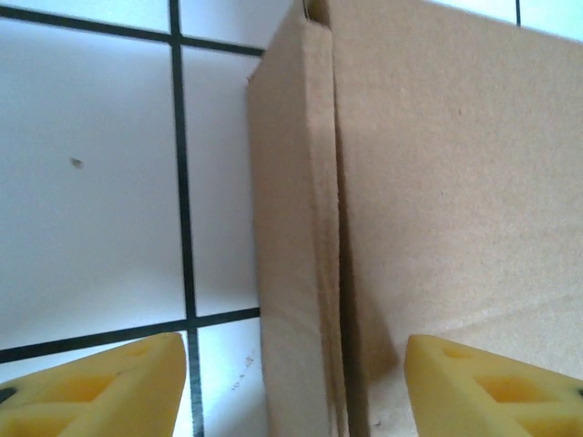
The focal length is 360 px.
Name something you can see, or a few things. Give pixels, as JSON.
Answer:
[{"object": "box", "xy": [301, 228]}]

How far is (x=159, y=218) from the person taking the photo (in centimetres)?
12.3

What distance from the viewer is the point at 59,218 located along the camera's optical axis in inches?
4.32

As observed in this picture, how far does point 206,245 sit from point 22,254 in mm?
55

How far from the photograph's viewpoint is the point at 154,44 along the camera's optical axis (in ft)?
0.402

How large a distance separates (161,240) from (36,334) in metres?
0.045

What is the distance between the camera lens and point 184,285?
0.126 m

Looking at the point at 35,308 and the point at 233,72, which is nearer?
the point at 35,308

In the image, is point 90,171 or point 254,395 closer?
point 90,171

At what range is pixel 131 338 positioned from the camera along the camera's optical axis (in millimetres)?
118

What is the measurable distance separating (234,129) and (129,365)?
0.089m

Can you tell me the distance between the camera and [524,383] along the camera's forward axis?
0.231ft

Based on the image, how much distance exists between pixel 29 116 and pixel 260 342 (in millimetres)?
107

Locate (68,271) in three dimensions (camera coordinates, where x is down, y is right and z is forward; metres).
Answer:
(0.016, -0.068, 0.111)

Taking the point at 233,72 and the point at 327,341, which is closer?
the point at 327,341

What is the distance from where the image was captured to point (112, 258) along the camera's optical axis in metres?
0.116

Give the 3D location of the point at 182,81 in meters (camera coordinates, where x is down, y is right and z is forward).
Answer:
(-0.049, -0.038, 0.127)

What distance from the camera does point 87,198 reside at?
0.113 metres
